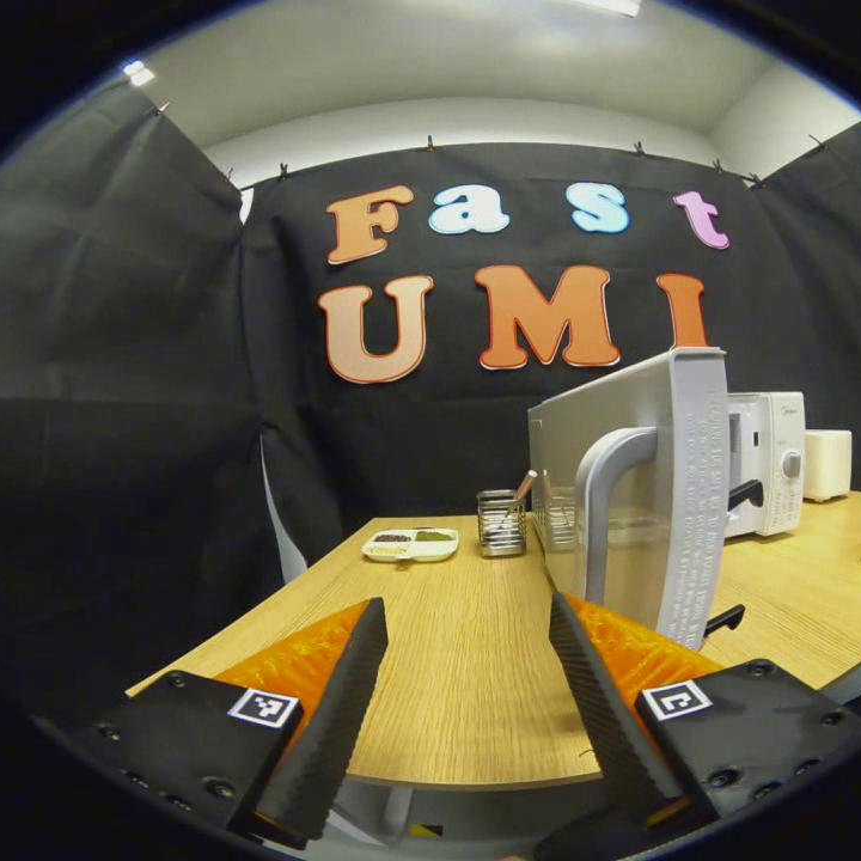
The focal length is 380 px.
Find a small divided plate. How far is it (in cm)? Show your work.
Pixel: (410, 544)
Opposite edges: (362, 545), (458, 545)
Span in pixels = 458 − 362 = 96 px
Actual span ≈ 16.4 cm
Distance = focal length × actual span / span in pixels = 380 × 16.4 / 96 = 64.9 cm
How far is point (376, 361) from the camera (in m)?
0.95
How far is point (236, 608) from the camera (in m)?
0.73
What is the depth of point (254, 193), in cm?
100.0
